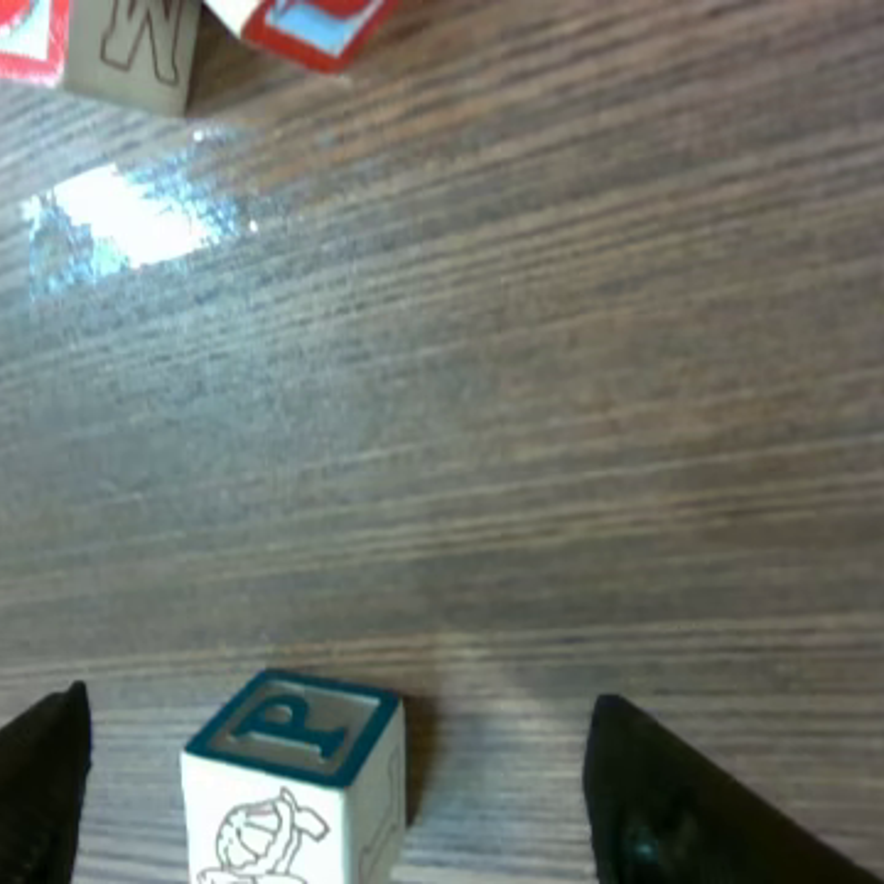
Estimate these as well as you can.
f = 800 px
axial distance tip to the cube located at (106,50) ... 5.3 cm
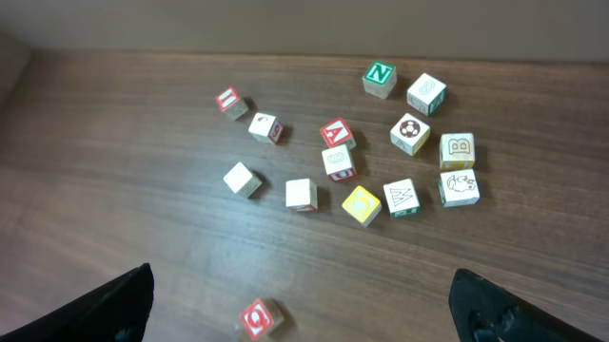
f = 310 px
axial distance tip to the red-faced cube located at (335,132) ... 27.5 cm
